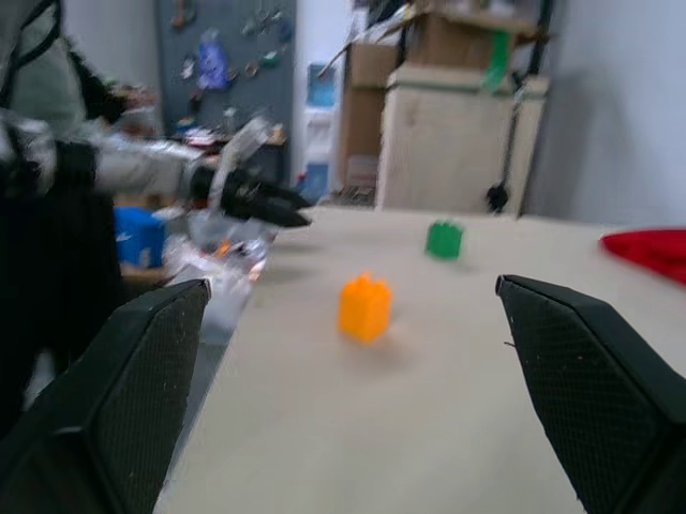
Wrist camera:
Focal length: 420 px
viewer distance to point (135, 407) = 6.3 centimeters.
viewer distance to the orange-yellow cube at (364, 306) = 32.5 centimeters.
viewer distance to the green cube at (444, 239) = 54.0 centimeters.
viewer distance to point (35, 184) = 38.8 centimeters.
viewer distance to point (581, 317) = 7.2 centimeters.
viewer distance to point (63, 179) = 40.9 centimeters.
